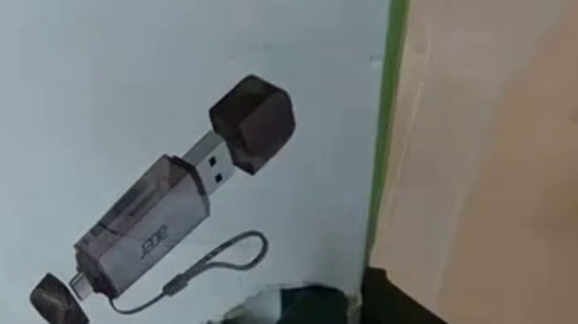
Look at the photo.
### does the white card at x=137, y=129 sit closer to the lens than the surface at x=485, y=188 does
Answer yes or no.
yes

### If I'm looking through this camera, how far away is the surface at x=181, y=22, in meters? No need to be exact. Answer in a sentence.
In camera coordinates, the surface at x=181, y=22 has a depth of 0.08 meters.

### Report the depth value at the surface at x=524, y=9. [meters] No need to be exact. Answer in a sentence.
Measured from the camera, the surface at x=524, y=9 is 0.20 meters away.

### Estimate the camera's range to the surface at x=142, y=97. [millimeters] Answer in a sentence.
Along the camera's viewing axis, the surface at x=142, y=97 is 89 millimeters out.

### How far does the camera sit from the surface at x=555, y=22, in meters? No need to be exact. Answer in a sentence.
The surface at x=555, y=22 sits 0.20 meters from the camera.

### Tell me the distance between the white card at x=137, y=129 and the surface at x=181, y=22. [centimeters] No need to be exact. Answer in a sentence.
The direct distance between the white card at x=137, y=129 and the surface at x=181, y=22 works out to 2 centimeters.

